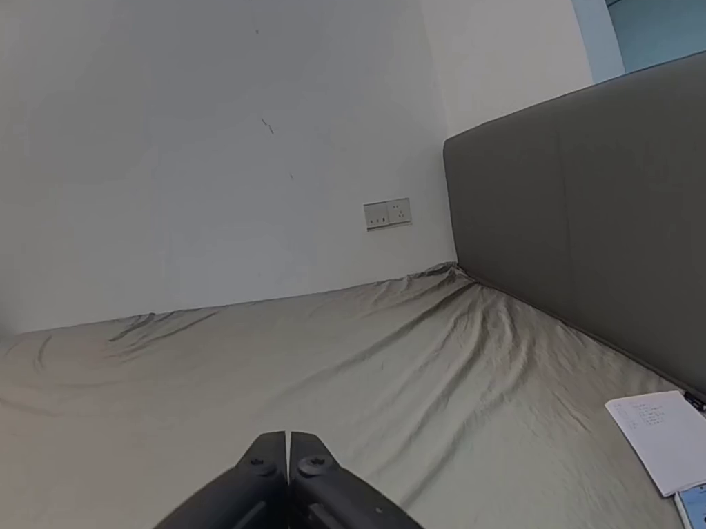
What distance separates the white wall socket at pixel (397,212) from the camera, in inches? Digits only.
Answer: 57.6
